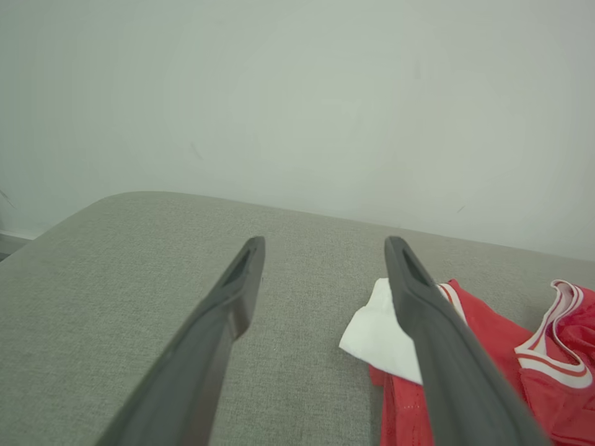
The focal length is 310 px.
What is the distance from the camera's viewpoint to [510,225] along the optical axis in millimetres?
627

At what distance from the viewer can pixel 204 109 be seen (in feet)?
1.856

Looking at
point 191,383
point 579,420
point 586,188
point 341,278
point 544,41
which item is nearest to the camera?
point 191,383

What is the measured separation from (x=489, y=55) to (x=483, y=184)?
0.242m

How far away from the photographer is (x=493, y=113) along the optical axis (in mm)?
523

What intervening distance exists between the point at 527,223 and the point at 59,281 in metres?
0.795

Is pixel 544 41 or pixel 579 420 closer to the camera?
pixel 579 420

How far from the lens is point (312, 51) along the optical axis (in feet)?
1.659

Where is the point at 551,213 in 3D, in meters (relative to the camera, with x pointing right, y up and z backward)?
(0.549, 0.020, -0.607)

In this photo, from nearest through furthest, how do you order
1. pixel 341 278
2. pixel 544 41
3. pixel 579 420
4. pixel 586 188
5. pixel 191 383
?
pixel 191 383 < pixel 579 420 < pixel 341 278 < pixel 544 41 < pixel 586 188

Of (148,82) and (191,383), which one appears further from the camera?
(148,82)

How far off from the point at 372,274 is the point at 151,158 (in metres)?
0.508

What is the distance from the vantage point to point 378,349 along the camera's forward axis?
0.203 m

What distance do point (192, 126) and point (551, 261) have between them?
0.670 m

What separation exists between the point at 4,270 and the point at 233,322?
352mm

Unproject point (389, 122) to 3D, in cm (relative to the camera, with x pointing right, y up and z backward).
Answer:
(17.0, 18.7, -54.8)

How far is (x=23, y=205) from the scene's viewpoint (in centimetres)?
70.2

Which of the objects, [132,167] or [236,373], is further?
[132,167]

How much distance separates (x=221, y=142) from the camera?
59.2cm

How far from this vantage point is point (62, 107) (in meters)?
0.586

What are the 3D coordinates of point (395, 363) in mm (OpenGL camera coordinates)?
(63, -91, -195)

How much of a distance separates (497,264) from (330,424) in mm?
337

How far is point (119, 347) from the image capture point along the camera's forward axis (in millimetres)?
231
